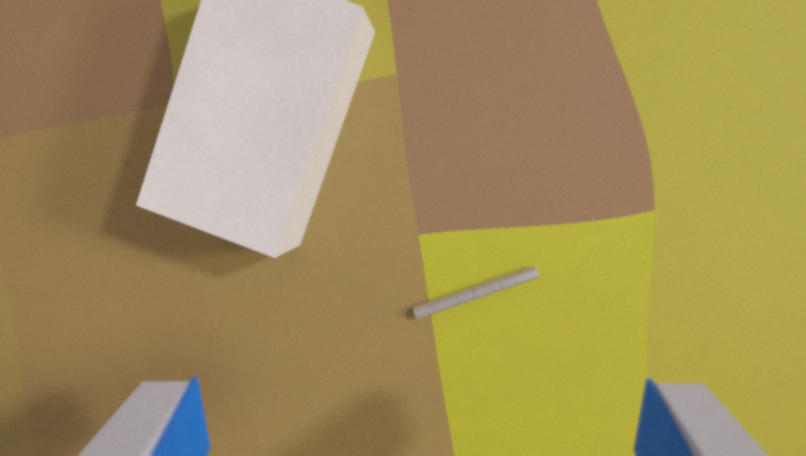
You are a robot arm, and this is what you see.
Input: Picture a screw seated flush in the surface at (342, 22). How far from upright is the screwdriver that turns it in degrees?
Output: 0
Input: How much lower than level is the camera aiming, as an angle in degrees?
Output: 83
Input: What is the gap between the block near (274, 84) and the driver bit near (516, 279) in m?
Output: 0.031
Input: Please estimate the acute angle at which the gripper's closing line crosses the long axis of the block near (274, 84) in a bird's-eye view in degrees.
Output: 69
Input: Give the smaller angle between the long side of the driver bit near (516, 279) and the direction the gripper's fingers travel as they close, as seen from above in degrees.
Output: 20
